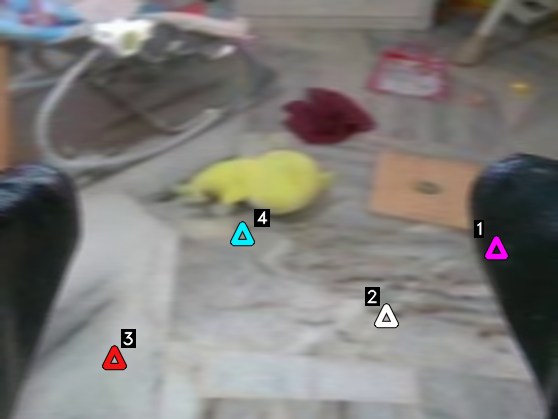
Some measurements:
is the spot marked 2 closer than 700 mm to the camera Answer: no
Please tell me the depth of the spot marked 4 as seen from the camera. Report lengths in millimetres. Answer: About 1278 mm from the camera.
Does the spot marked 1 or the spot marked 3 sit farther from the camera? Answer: The spot marked 3 lies farther out.
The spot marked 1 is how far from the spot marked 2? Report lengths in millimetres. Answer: I'd say 1066 mm.
